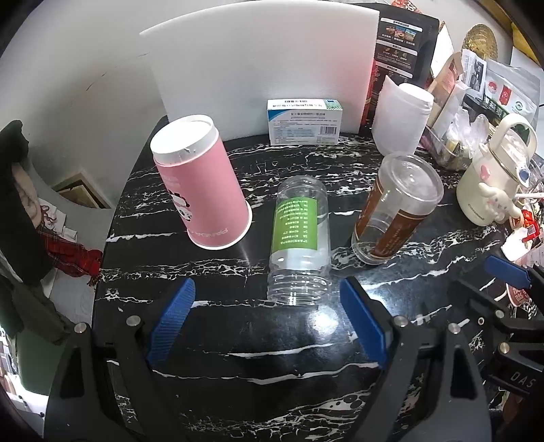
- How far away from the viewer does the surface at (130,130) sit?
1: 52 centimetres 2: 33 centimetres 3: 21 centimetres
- 1: 52 centimetres
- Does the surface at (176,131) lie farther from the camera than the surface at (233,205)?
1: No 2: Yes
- 1: No
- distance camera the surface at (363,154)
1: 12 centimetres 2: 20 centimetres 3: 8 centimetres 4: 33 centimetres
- 4: 33 centimetres
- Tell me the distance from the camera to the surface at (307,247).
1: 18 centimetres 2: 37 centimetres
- 1: 18 centimetres
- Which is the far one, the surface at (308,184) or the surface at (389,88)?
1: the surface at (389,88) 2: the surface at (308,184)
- 1: the surface at (389,88)
